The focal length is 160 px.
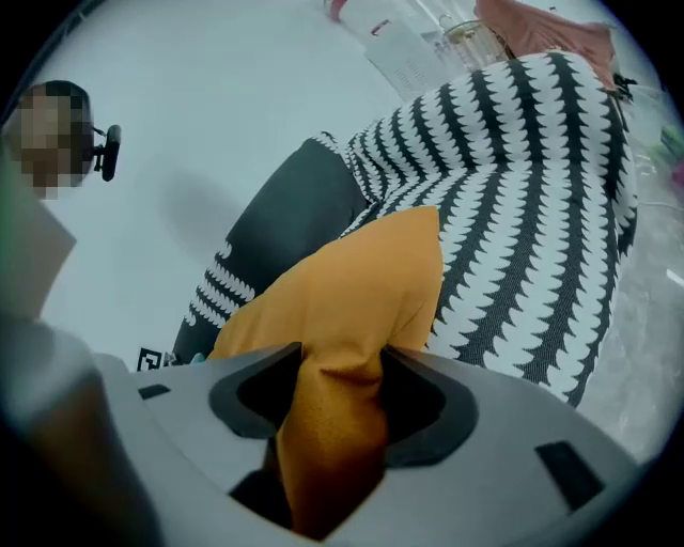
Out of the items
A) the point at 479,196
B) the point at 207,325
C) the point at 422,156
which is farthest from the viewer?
the point at 207,325

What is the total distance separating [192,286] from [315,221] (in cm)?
45.2

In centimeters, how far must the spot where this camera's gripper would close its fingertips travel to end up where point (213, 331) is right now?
52.2

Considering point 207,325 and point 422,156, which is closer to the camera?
point 422,156

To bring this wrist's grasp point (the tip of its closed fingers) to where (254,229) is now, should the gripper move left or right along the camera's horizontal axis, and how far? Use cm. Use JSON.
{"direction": "left", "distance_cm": 23.9}

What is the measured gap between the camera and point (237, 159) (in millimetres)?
376

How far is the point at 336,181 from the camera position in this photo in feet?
1.489

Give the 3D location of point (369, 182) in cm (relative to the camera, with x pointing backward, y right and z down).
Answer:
(-46.8, 8.2, -27.4)

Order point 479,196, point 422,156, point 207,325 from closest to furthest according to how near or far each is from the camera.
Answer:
point 479,196
point 422,156
point 207,325

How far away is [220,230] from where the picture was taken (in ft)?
1.365

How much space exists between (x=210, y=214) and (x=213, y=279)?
0.194m

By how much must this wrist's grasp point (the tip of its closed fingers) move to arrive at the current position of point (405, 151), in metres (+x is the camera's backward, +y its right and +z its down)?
(-0.218, 0.157, -0.338)

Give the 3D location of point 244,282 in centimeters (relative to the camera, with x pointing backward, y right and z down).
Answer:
(-42.0, -28.2, 3.8)

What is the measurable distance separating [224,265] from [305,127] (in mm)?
511

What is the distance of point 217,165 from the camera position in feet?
1.155

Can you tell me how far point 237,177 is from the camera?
1.294 ft

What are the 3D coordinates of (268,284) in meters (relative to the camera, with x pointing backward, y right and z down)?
(-0.439, -0.212, 0.044)

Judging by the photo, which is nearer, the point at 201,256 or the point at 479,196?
the point at 479,196

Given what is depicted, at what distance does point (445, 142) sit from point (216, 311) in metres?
0.718

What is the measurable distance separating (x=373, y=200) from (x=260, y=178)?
0.357 metres

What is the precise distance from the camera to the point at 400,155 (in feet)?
1.138

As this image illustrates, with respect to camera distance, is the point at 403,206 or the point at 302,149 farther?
the point at 302,149

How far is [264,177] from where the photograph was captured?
433mm

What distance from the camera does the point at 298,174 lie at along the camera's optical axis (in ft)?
1.404

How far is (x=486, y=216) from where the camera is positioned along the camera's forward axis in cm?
18.5

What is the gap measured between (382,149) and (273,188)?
32.4 centimetres

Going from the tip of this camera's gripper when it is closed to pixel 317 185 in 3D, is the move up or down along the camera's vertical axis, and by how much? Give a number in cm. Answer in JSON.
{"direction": "up", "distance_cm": 30.1}
